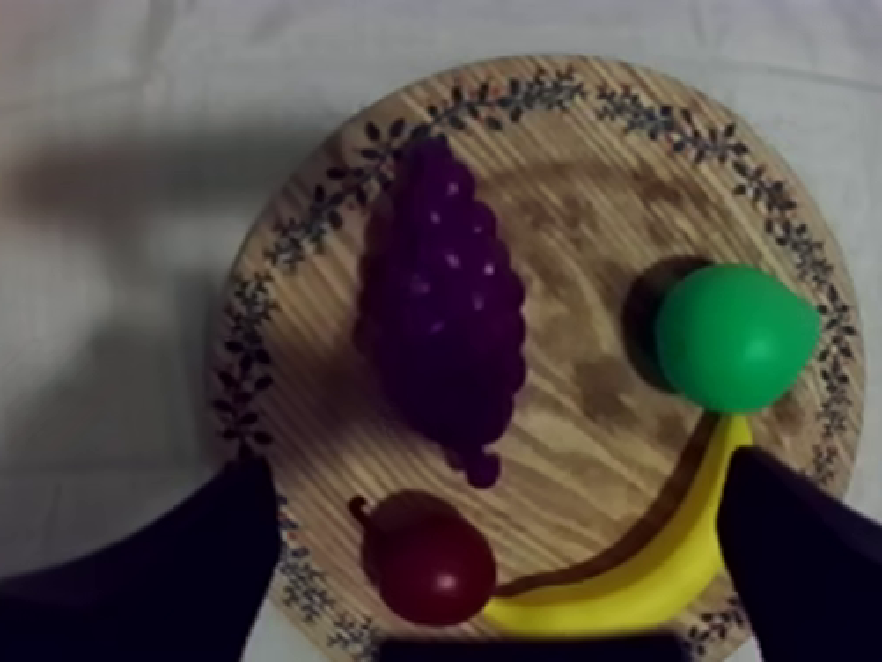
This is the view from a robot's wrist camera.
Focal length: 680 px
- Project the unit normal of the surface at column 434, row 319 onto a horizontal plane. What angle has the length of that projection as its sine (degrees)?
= 17
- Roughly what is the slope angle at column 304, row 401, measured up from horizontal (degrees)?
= 6
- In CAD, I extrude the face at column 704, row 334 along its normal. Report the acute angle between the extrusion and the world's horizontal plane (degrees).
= 47
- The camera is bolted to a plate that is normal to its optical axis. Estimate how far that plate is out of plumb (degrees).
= 82
